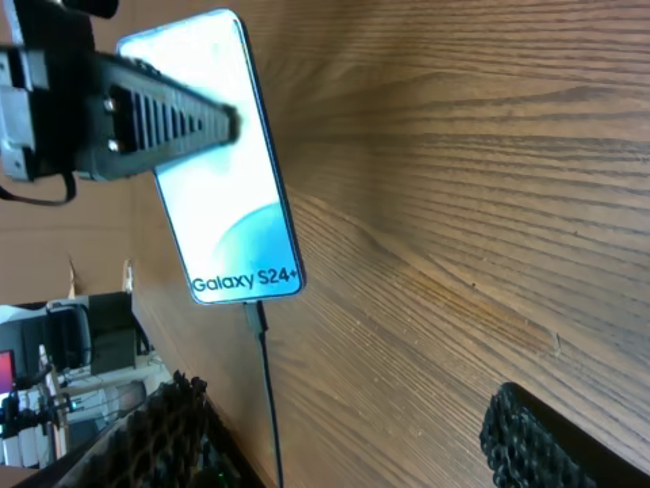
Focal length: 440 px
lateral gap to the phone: left: 7.8cm
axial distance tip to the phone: 16.7cm
